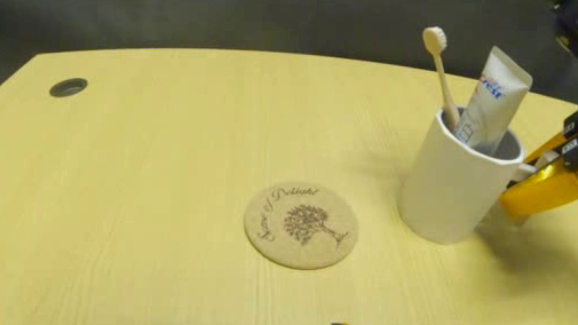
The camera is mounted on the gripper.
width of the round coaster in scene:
96 millimetres
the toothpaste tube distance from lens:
185 millimetres
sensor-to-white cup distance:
244 millimetres
